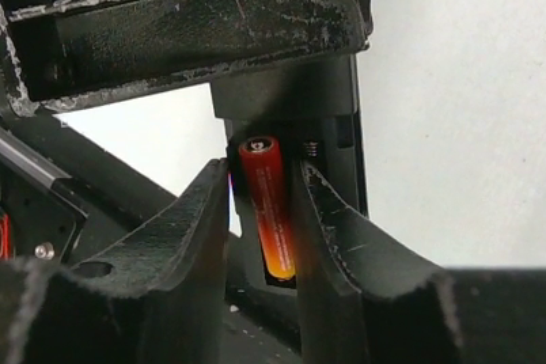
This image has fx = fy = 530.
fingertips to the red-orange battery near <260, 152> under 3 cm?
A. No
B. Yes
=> B. Yes
